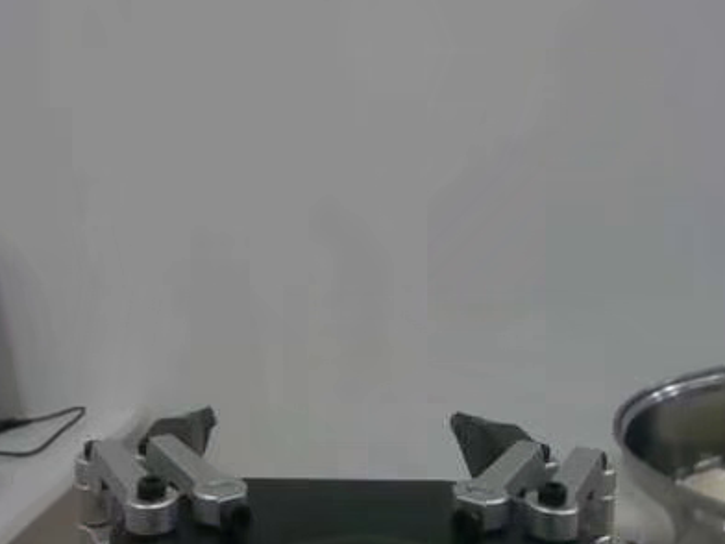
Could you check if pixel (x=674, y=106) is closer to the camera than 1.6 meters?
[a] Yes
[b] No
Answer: [a]
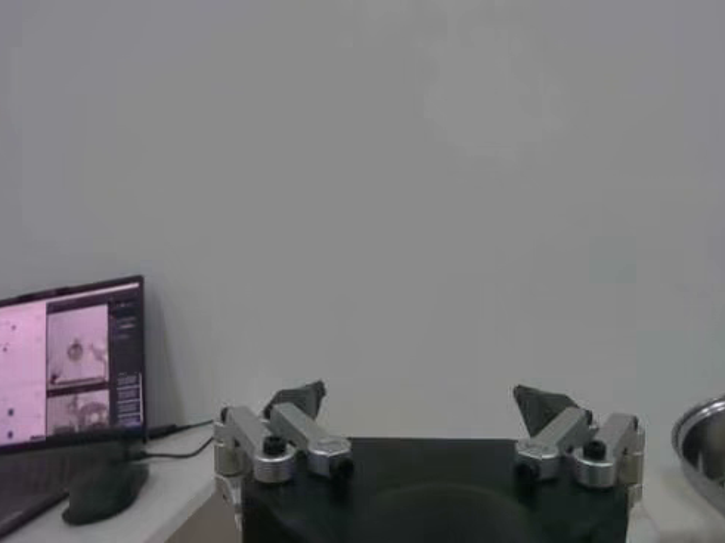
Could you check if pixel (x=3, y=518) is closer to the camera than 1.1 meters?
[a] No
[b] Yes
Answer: [b]
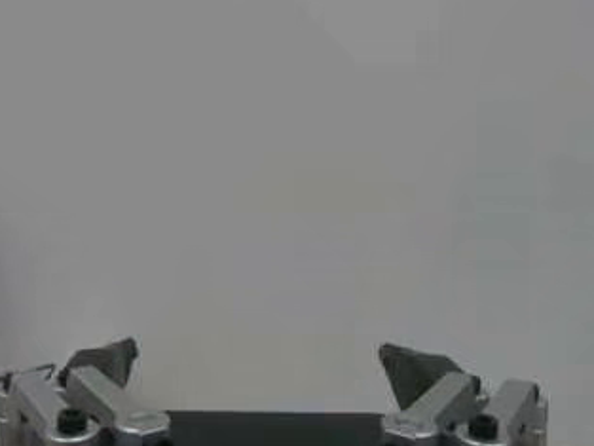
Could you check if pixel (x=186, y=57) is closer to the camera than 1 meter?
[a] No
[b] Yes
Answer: [b]
